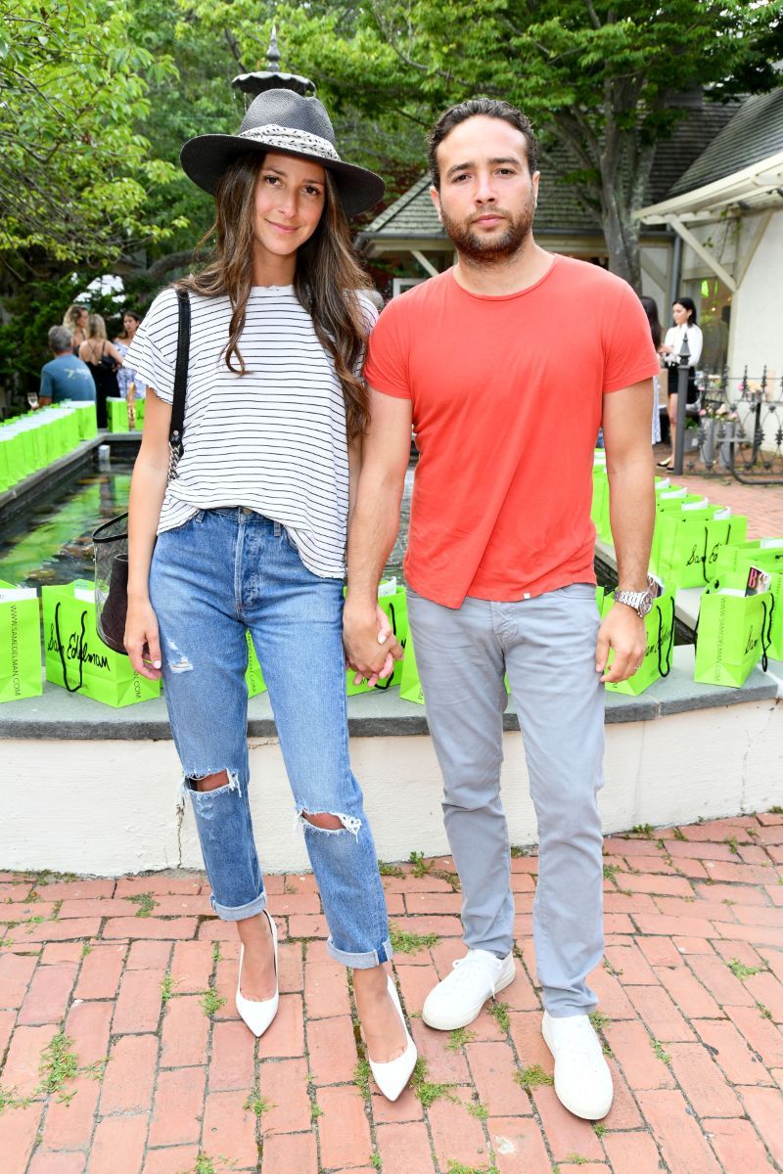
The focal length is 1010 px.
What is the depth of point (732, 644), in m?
3.441
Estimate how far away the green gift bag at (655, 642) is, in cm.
346.5
